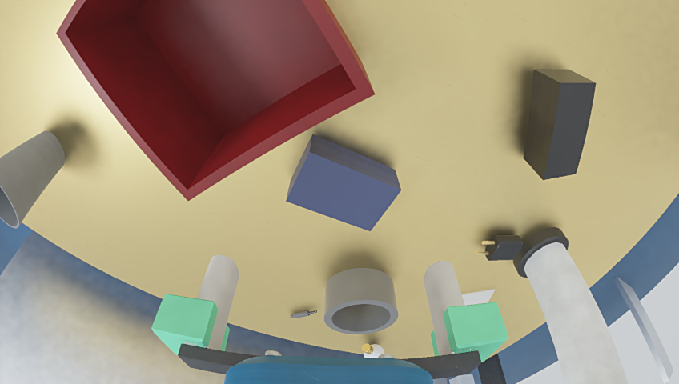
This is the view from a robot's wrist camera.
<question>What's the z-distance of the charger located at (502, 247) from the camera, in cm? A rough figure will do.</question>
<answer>It's about 31 cm away.</answer>
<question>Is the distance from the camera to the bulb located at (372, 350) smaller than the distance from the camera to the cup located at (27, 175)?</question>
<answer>nope</answer>
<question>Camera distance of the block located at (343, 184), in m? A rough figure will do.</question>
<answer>Close to 0.24 m.</answer>
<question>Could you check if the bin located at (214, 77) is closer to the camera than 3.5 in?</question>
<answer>nope</answer>
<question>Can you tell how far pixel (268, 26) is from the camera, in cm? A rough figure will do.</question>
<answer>It's 19 cm away.</answer>
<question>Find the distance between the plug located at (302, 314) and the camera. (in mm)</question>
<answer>419 mm or so.</answer>
